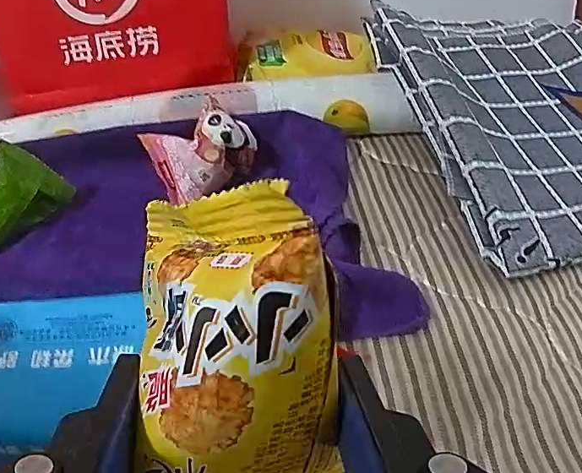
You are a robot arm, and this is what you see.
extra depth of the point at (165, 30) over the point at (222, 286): 34 cm
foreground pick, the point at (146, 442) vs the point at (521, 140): the point at (146, 442)
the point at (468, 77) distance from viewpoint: 45 cm
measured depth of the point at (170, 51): 44 cm
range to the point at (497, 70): 46 cm
